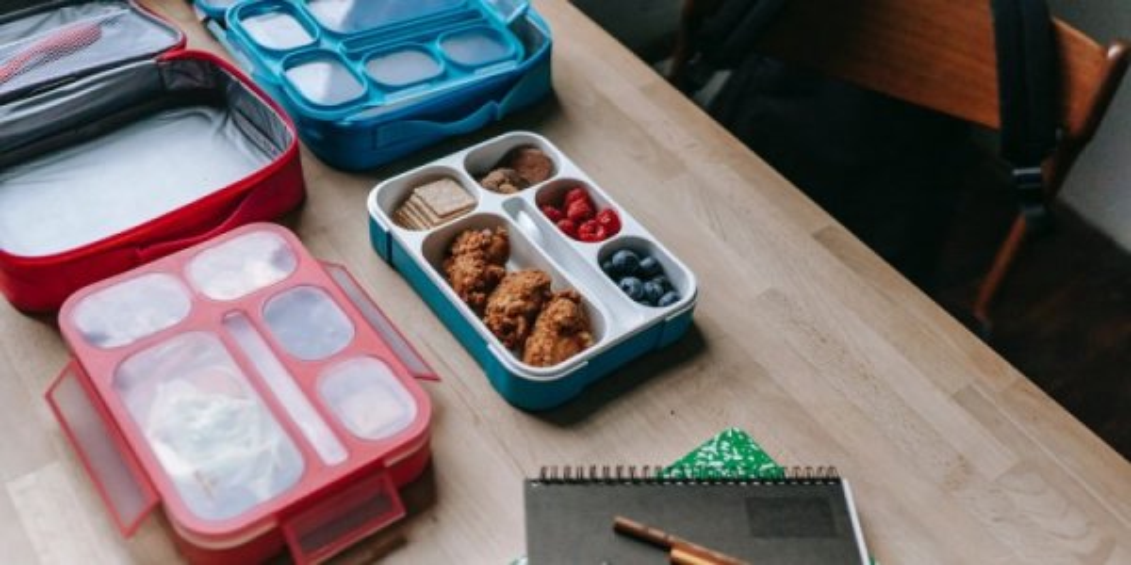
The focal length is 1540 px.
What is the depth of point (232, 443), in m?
0.933
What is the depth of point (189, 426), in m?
0.937
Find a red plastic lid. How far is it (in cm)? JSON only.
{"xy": [249, 379], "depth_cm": 96.3}
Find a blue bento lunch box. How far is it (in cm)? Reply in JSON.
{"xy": [530, 253], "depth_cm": 109.6}
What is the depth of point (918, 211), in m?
1.465
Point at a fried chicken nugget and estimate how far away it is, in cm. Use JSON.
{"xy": [477, 264], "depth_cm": 107.0}
